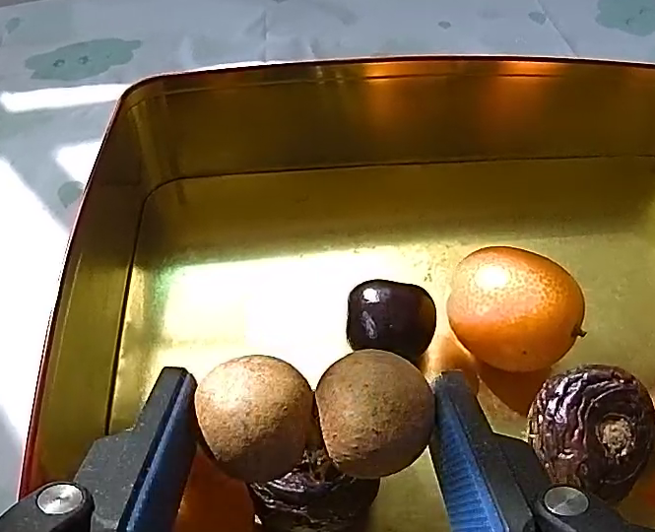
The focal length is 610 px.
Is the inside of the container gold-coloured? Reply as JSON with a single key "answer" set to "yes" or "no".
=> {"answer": "yes"}
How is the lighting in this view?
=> Strong, bright light leaves overexposed patches on the cloth and glare on the metal.
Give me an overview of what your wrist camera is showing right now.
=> Your gripper is over a shiny gold-coloured metal container, with two round brown fruits between its jaws. Around them are a glossy dark fruit, orange fruits and wrinkled dark purple fruits. The container rests on a pale cloth-like surface with grey-green patches.
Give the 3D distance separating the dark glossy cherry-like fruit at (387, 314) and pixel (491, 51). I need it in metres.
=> 0.202
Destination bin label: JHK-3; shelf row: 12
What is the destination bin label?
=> JHK-3
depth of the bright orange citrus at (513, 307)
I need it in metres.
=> 0.158
